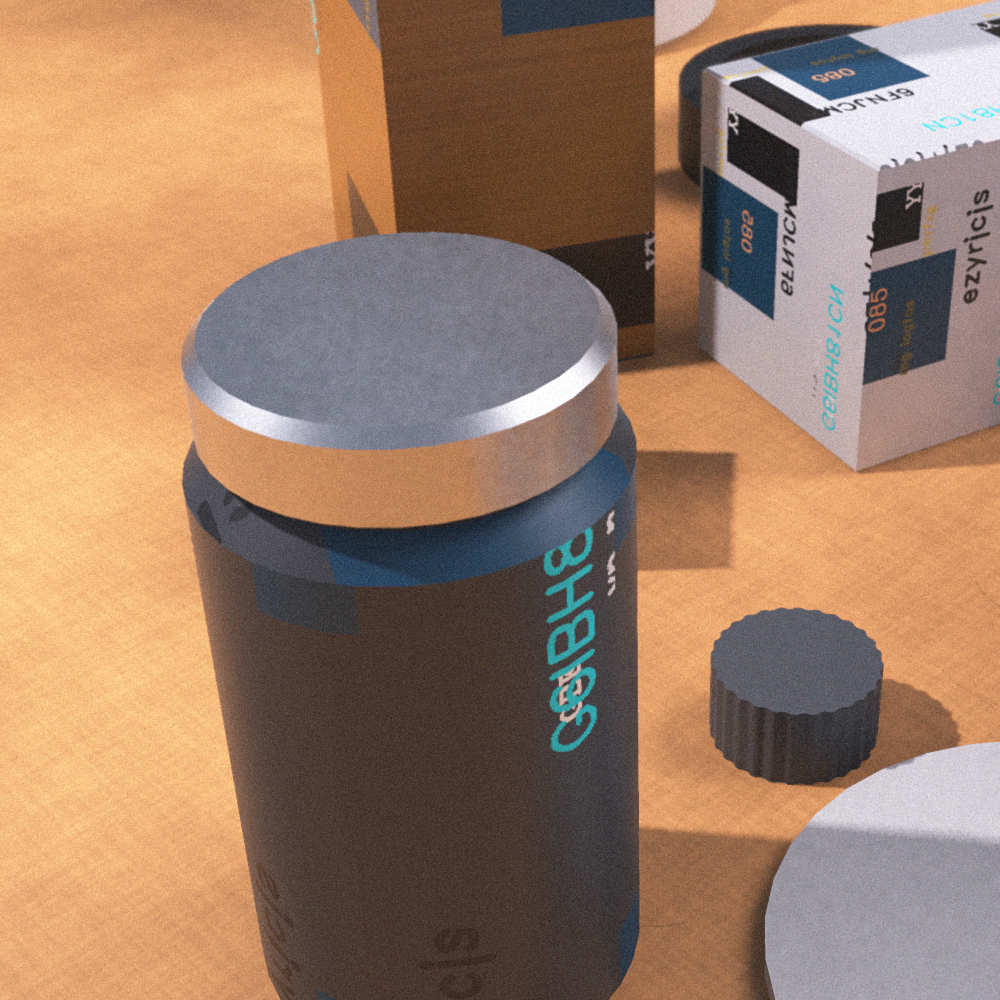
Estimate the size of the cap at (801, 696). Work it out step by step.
True size ≈ 3.0 cm
Edges: (710, 688), (879, 703)
Apparent size = √((879 − 710)² + (703 − 688)²) = 170 px
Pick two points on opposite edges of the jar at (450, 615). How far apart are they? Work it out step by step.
True size ≈ 5.8 cm
Edges: (205, 617), (637, 615)
Apparent size = √((637 − 205)² + (617 − 615)²) = 432 px
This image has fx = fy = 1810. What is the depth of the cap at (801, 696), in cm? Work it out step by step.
Distance from the camera = focal length × true size / apparent size = 1810 × 3.0 / 170 = 31.9 cm
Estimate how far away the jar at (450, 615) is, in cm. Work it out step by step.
Distance from the camera = focal length × true size / apparent size = 1810 × 5.8 / 432 = 24.3 cm
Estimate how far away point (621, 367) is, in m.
0.452
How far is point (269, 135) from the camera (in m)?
0.589
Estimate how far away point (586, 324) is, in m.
0.229
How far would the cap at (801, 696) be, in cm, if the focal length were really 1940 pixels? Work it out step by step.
Distance from the camera = focal length × true size / apparent size = 1940 × 3.0 / 170 = 34.2 cm
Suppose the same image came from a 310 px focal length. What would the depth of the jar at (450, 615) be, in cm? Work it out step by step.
Distance from the camera = focal length × true size / apparent size = 310 × 5.8 / 432 = 4.2 cm
